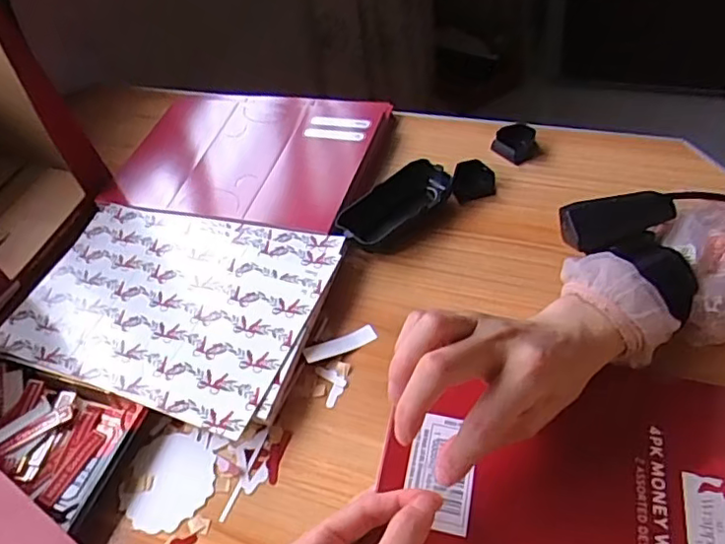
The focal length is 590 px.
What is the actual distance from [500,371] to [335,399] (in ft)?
0.550

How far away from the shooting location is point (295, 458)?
0.419 metres

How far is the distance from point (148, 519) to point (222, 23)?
1297 millimetres

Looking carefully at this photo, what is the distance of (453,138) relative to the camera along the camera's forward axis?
0.609 meters

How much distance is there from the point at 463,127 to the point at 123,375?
0.403m

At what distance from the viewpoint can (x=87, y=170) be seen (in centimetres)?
59.6

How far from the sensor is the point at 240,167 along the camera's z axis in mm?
598

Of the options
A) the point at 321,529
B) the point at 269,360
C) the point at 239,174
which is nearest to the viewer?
the point at 321,529

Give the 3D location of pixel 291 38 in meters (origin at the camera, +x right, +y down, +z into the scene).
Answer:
(-0.177, -0.578, 1.474)

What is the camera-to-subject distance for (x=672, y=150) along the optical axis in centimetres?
55.1

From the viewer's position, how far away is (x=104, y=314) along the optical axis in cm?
50.4

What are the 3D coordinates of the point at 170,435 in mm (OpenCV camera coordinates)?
(-144, 122, 446)

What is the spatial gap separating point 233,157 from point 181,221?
3.61 inches

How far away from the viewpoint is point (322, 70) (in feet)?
5.256

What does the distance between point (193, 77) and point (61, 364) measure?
1.255m

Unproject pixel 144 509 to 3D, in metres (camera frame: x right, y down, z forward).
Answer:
(-0.152, 0.165, 0.413)

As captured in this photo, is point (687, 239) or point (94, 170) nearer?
point (687, 239)

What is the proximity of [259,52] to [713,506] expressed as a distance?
1.437m

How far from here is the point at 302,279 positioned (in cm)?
49.3

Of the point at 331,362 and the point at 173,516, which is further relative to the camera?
the point at 331,362

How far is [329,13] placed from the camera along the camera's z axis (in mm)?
1398

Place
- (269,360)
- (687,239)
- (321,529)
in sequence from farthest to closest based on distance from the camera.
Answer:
1. (269,360)
2. (687,239)
3. (321,529)

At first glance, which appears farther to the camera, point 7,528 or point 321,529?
point 7,528
